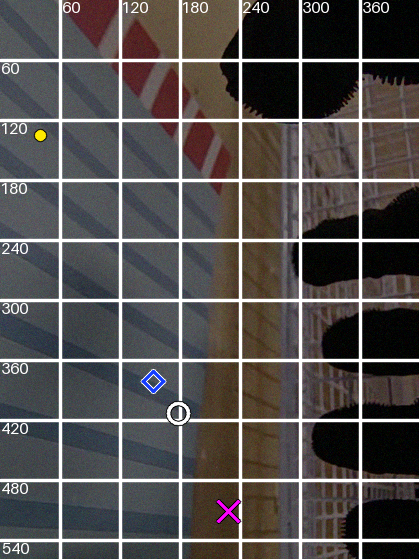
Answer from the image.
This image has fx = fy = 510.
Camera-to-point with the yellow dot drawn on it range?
~13.0 centimeters
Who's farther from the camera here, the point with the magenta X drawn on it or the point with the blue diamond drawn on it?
the point with the magenta X drawn on it
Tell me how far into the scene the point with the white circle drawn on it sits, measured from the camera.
~16.3 centimeters
